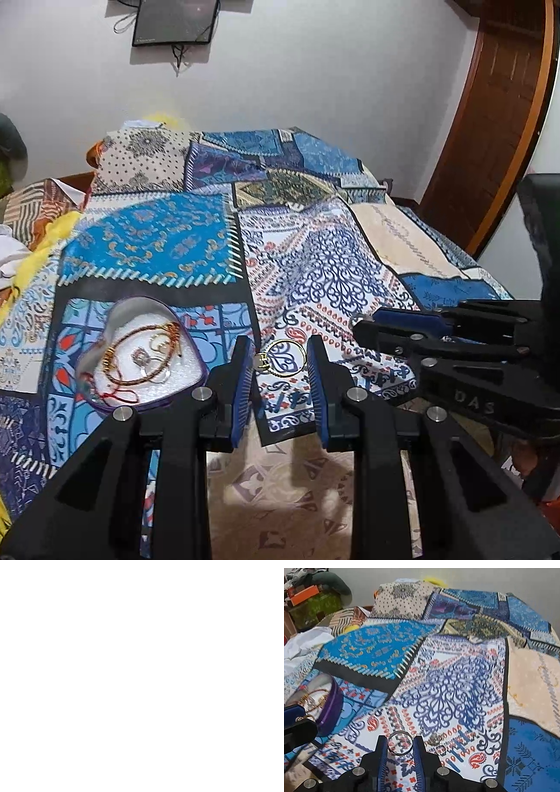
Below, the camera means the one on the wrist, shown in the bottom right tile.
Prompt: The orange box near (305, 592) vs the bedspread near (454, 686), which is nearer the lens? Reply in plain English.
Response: Between the orange box near (305, 592) and the bedspread near (454, 686), the one closer to the camera is the bedspread.

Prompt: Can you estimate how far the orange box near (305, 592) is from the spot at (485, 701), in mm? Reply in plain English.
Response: The spot at (485, 701) and the orange box near (305, 592) sit about 1604mm from each other.

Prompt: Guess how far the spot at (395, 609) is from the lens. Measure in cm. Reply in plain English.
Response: The spot at (395, 609) is at a depth of 55.0cm.

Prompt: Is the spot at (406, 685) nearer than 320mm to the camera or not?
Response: Yes

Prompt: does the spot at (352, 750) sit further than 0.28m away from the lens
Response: No

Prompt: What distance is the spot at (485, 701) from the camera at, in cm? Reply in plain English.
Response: The distance from the camera to the spot at (485, 701) is 16.9cm.

